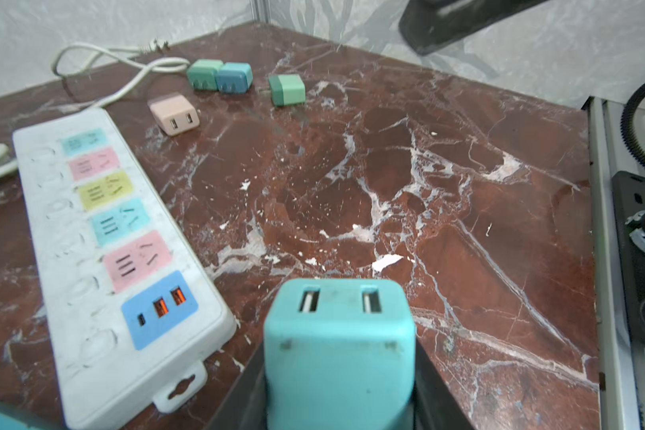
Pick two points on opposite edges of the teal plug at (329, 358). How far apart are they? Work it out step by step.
Physical span ≈ 3.8 cm
Edges: (264, 358), (414, 358)
Span in pixels = 414 − 264 = 150 px
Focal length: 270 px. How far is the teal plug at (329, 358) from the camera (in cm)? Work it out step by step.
Depth = focal length × physical span ÷ span in pixels = 270 × 3.8 ÷ 150 = 6.8 cm
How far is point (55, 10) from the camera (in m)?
0.407
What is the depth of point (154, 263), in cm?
17.9
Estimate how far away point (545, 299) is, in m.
0.207
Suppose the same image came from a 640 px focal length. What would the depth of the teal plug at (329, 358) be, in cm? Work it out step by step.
Depth = focal length × physical span ÷ span in pixels = 640 × 3.8 ÷ 150 = 16.2 cm
